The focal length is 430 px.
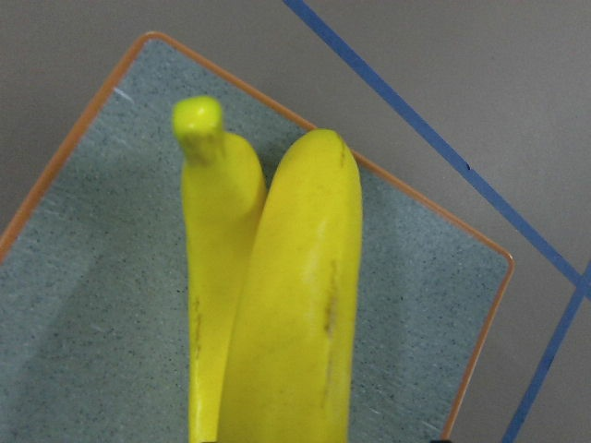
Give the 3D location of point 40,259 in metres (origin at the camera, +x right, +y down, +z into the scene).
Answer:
(-0.099, 0.014, 0.166)

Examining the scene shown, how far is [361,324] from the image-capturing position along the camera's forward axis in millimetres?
204

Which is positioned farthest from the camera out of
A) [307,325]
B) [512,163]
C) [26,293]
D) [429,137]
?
[512,163]

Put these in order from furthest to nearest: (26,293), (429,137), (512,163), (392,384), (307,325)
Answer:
1. (512,163)
2. (429,137)
3. (392,384)
4. (26,293)
5. (307,325)

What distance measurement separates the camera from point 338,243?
137 millimetres

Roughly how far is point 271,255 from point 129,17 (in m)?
0.17

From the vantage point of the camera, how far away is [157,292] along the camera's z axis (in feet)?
0.59

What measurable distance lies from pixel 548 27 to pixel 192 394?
35.5 cm

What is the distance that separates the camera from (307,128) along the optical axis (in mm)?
194

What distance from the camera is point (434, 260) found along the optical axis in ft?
0.71

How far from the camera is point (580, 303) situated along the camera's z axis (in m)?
0.32

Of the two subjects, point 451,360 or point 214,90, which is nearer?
point 214,90

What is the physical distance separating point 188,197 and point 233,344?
0.186ft

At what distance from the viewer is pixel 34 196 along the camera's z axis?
167 millimetres

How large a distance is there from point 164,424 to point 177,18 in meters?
0.20

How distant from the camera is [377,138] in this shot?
0.27 m

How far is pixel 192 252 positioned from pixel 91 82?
12.0 centimetres

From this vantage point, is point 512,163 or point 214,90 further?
point 512,163

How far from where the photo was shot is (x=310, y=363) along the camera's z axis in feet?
0.42

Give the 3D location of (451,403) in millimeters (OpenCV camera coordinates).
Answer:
(77, 90, 212)

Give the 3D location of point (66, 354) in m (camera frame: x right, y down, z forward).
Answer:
(-0.090, 0.052, 0.167)

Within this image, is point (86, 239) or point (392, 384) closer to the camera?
point (86, 239)

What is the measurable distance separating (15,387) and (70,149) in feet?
0.30
